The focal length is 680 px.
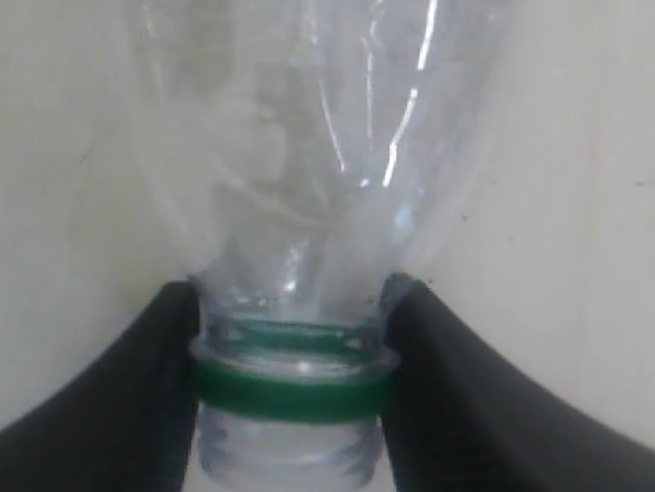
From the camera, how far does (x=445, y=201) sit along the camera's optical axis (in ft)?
0.475

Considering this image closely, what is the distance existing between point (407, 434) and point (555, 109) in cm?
7.1

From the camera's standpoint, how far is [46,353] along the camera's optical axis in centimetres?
13.7

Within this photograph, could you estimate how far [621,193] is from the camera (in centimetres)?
14.1

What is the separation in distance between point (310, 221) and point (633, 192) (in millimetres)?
65

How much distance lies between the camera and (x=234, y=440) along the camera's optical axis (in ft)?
0.385

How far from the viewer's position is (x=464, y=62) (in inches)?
5.51

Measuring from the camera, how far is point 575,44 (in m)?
0.137

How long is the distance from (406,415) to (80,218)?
7.4 cm

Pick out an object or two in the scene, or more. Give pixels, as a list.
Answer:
- clear bottle (317, 117)

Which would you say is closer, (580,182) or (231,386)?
(231,386)

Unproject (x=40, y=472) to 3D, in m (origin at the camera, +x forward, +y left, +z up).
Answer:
(0.067, 0.028, -0.022)

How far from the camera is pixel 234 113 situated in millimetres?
138

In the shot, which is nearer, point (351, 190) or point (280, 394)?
point (280, 394)

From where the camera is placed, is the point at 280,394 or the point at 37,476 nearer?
the point at 37,476

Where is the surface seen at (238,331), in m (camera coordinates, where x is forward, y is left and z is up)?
(0.115, 0.015, -0.014)

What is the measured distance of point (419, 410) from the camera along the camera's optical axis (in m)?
0.106

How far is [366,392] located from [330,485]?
0.88 inches
